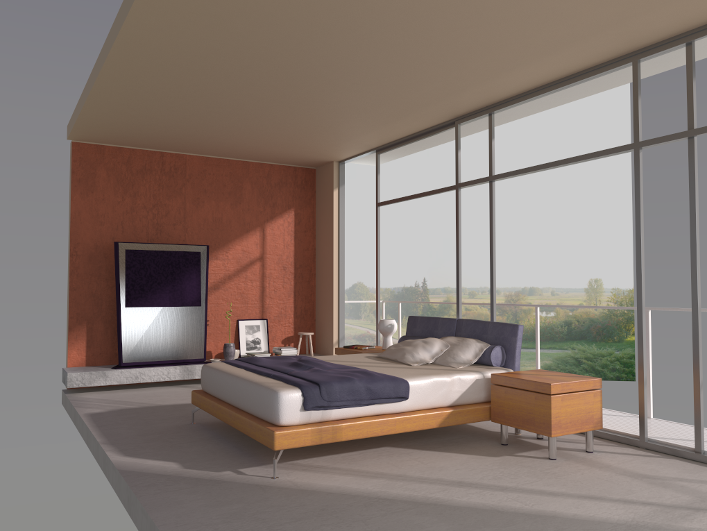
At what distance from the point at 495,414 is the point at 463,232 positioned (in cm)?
2100

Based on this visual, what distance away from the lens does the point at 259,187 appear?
9.14m

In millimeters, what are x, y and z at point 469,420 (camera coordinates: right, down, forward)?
(924, 1233, 4905)

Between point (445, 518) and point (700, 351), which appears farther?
point (700, 351)

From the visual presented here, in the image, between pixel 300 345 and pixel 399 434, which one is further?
pixel 300 345

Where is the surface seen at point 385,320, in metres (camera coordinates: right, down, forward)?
(0.36, 0.62, 6.99)

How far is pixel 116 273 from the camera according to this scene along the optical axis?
7.71 m

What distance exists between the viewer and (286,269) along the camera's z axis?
9312mm

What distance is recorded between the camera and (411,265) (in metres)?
25.8

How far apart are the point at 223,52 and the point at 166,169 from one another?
151 inches

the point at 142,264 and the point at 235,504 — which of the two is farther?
the point at 142,264

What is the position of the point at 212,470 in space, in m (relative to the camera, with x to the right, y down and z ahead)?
(-0.97, 1.41, 4.25)

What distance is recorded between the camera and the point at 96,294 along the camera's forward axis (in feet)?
26.1

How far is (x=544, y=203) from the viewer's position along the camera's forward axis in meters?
25.0

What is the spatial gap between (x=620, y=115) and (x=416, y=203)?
29.0 ft

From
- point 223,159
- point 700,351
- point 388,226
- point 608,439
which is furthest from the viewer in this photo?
point 388,226

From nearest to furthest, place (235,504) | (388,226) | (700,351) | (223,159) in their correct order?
(235,504) < (700,351) < (223,159) < (388,226)

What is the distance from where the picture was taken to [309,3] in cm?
411

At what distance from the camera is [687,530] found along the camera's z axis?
3178 millimetres

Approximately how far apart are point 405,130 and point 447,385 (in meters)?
3.58

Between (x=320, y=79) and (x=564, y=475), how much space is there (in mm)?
3837

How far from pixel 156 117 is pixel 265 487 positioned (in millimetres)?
4550

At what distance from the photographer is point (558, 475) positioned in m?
4.14
